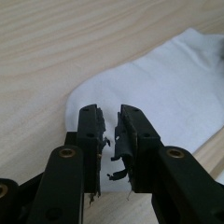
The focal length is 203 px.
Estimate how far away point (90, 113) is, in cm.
8.9
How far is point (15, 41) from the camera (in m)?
0.153
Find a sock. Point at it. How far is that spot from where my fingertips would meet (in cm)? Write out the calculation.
Where the fingertips would meet: pixel (109, 123), depth ≈ 11.2 cm
Sock: pixel (182, 88), depth ≈ 16.3 cm
Forward = object depth − fingertip depth = 16.3 − 11.2 = 5.1 cm
Right of the fingertips ≈ 6.4 cm
Down from the fingertips ≈ -2.6 cm
Distance = √(forward² + right² + down²) = √(5.1² + 6.4² + (-2.6)²) = 8.6 cm
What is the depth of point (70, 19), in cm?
17.5
